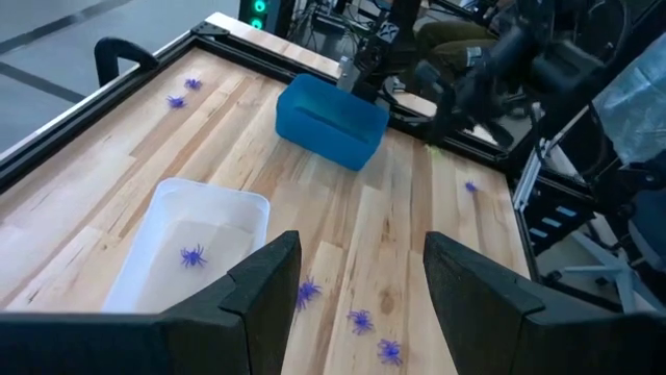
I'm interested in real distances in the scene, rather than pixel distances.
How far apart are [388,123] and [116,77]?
19.98 inches

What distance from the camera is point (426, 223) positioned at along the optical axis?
569 millimetres

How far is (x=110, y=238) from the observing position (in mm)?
383

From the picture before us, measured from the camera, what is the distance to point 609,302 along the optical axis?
1.79 meters

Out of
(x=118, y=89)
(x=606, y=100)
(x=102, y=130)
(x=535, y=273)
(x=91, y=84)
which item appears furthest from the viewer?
(x=606, y=100)

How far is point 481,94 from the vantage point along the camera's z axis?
0.45 metres

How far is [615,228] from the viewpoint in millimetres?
2049

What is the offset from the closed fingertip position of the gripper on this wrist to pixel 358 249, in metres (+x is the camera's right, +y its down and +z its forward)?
(0.024, 0.066, 0.379)

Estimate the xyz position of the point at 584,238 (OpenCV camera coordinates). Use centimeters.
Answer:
(150.8, 28.8, 201.9)

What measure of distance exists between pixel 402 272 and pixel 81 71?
2064 millimetres

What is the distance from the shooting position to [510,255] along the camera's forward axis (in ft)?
1.91

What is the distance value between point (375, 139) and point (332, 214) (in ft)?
0.55

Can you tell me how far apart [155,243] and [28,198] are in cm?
15.1

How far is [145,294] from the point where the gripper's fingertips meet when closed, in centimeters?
33.6

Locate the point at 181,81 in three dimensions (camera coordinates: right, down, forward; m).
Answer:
(-0.277, -0.196, 0.605)

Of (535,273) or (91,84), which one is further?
(91,84)

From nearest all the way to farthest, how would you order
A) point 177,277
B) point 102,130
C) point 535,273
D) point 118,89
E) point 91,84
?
1. point 177,277
2. point 102,130
3. point 118,89
4. point 535,273
5. point 91,84

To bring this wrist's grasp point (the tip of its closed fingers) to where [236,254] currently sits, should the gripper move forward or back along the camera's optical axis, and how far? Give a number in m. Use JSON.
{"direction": "forward", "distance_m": 0.310}

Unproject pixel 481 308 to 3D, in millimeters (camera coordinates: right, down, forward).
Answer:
(31, 25, 72)

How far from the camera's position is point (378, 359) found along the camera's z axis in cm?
39.1

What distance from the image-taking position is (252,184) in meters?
0.50

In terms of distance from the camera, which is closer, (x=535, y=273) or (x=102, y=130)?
(x=102, y=130)

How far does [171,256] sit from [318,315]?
0.610ft

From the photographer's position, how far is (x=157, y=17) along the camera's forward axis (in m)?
2.35

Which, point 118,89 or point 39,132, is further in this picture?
point 118,89

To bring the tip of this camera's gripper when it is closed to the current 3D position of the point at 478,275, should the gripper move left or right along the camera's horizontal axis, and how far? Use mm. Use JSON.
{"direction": "right", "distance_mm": 21}

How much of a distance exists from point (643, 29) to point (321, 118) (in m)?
0.54
